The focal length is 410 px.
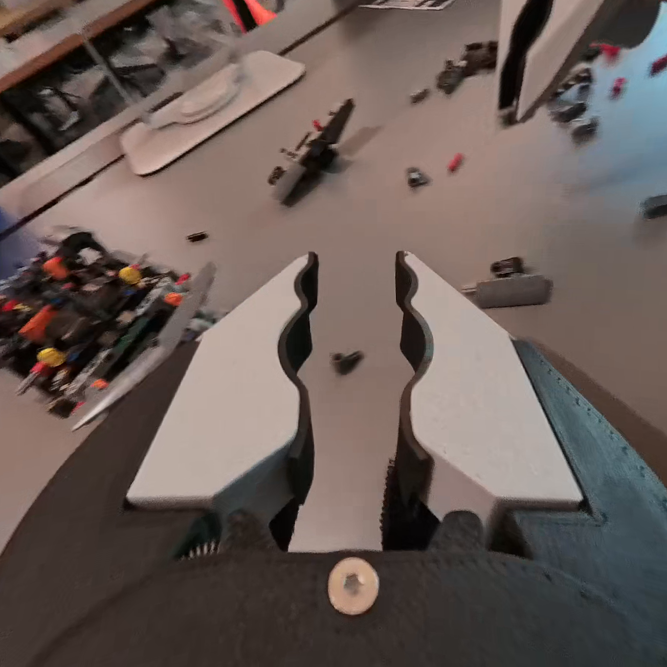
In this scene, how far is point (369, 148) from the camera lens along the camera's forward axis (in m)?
0.323

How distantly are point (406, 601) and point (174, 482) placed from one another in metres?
0.039

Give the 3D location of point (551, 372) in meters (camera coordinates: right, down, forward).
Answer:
(0.045, 0.008, 0.084)

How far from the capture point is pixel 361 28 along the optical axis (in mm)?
473

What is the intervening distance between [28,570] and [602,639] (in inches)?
2.78

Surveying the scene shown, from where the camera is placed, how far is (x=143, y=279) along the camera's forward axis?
29.4 cm

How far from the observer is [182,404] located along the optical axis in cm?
8.1

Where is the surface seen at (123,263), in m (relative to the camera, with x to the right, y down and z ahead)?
(-0.170, -0.059, 0.342)

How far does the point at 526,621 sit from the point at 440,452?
2.6cm

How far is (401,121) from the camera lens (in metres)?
0.328

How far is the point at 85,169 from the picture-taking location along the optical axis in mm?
528

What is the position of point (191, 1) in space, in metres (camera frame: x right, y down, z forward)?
(-1.590, -3.762, 4.443)

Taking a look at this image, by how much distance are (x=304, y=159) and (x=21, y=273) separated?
212 millimetres

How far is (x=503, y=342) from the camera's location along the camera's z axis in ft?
0.299

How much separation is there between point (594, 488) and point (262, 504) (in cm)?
5.3

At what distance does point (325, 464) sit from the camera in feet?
0.642

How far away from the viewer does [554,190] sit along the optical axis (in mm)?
229
